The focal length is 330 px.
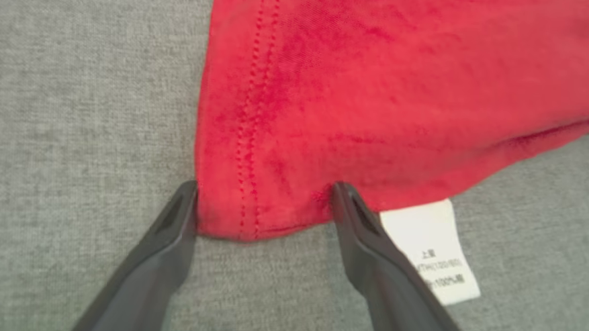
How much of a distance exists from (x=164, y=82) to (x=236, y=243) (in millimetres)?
56

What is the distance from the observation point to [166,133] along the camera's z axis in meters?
0.095

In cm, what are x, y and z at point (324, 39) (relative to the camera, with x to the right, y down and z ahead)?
(1.0, -4.5, 11.9)

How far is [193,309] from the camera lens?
8.1 cm

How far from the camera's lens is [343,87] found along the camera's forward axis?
0.378 feet

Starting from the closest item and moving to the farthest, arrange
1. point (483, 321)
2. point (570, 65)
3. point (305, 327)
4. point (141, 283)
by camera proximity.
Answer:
1. point (141, 283)
2. point (305, 327)
3. point (483, 321)
4. point (570, 65)

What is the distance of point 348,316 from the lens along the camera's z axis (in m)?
0.095

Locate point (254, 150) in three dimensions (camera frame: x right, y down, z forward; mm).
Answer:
(-12, -5, 99)

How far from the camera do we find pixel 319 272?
0.096 meters

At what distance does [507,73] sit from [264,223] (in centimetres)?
10.5

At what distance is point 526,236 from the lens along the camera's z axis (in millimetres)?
129

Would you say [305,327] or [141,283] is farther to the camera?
[305,327]

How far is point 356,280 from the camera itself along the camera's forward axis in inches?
3.35

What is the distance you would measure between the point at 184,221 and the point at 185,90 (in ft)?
0.148

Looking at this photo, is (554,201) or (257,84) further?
(554,201)

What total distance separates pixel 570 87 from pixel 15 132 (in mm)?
187

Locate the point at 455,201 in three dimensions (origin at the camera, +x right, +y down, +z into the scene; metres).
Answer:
(0.057, 0.013, 0.123)

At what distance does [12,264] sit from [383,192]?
0.108 meters

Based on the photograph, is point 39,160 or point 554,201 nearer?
point 39,160

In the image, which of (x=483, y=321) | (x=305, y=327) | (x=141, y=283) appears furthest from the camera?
(x=483, y=321)

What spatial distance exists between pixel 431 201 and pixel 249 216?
6.5 cm

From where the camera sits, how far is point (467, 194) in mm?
126

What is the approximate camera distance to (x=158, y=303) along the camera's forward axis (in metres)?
0.070
